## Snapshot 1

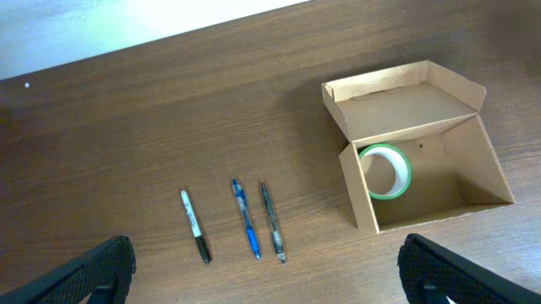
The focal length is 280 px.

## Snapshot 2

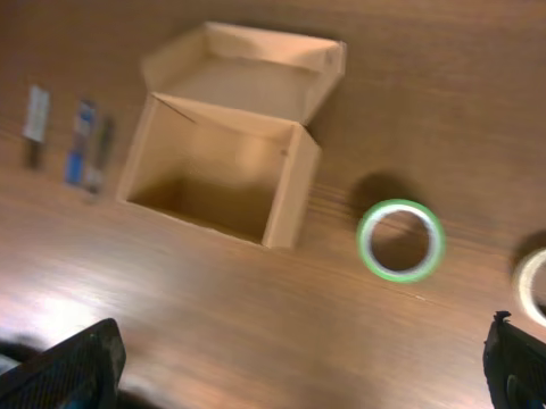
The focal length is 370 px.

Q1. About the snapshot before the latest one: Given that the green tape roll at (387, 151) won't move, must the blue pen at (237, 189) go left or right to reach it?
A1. right

